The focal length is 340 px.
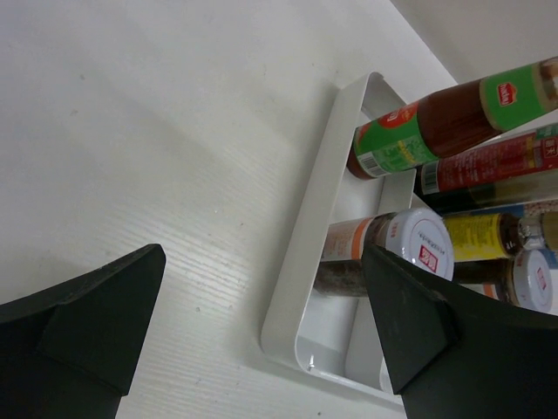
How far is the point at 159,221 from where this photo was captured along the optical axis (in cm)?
22.2

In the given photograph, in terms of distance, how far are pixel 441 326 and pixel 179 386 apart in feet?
0.603

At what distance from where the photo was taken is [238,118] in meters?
0.270

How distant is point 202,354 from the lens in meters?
0.224

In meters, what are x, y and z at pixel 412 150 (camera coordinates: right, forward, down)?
(0.114, 0.276, -0.052)

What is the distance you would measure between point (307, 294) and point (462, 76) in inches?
19.68

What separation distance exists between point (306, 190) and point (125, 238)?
0.152 meters

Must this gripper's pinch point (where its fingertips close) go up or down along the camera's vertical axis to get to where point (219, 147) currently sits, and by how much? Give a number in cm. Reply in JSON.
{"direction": "up", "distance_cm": 6.7}

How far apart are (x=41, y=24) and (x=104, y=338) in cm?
20.1

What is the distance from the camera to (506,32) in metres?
0.462

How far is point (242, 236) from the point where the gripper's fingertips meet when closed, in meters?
0.108

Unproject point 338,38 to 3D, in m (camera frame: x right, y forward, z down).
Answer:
(0.071, 0.362, -0.188)

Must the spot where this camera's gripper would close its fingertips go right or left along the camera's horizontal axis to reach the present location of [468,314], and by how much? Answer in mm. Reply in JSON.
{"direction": "right", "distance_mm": 46}

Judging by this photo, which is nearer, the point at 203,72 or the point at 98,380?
the point at 98,380

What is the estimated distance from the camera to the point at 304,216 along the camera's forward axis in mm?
278

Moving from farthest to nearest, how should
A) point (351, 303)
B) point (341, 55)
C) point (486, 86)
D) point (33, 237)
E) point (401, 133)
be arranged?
point (341, 55)
point (351, 303)
point (401, 133)
point (486, 86)
point (33, 237)

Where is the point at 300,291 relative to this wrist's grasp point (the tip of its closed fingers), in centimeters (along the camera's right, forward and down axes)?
(2.4, 8.5, 3.7)

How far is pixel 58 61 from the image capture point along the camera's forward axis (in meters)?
0.203

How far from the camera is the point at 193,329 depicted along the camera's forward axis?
0.223 m

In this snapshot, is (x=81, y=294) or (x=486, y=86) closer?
(x=81, y=294)

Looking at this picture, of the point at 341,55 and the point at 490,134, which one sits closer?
the point at 490,134

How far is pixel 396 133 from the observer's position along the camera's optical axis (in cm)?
28.0

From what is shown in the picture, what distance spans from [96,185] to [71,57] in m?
0.081

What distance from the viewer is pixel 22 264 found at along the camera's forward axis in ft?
0.582

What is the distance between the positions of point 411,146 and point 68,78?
0.814ft

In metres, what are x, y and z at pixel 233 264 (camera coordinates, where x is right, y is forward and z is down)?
(-0.029, 0.247, 0.037)

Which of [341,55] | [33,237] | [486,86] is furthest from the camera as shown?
[341,55]
